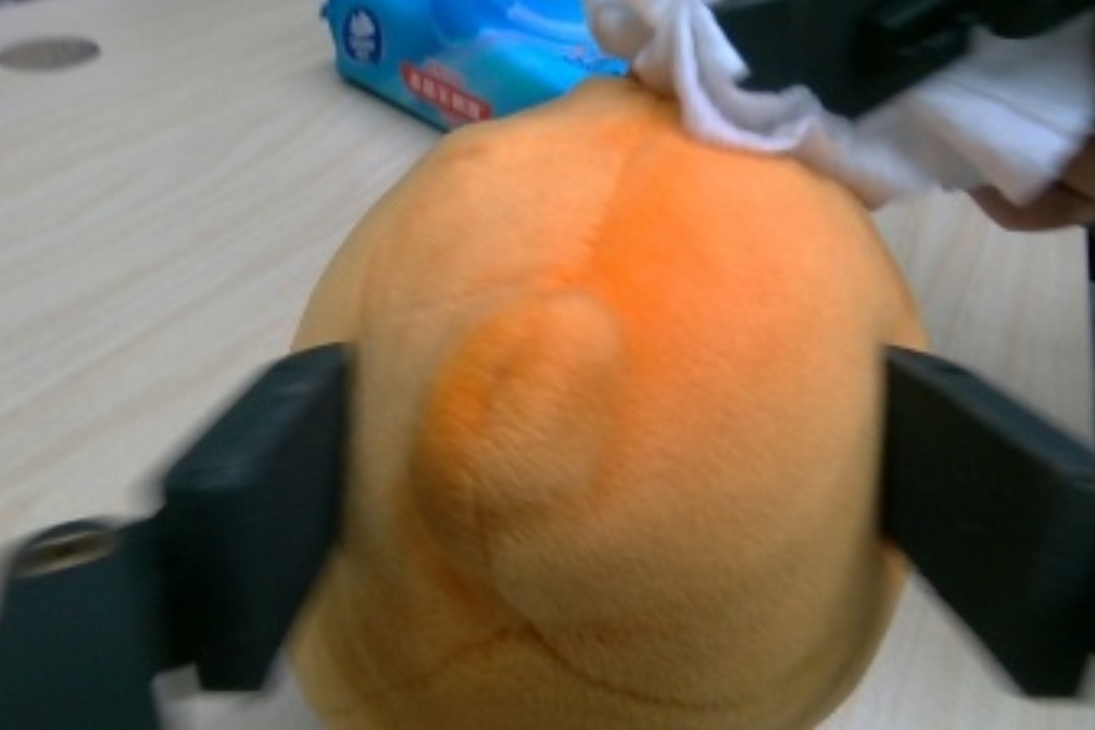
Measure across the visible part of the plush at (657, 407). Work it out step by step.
Physical size ≈ 6.1 cm
Edges: (352, 401), (876, 412)
Size in the image = √((876 - 352)² + (412 - 401)²) = 524 px
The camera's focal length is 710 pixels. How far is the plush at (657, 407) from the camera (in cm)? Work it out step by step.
Distance = focal length · physical size / size in the image = 710 · 6.1 / 524 = 8.3 cm
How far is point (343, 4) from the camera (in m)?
0.34
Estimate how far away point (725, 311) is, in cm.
8.5
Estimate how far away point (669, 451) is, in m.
0.08
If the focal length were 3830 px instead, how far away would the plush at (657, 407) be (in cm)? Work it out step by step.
Distance = focal length · physical size / size in the image = 3830 · 6.1 / 524 = 44.6 cm
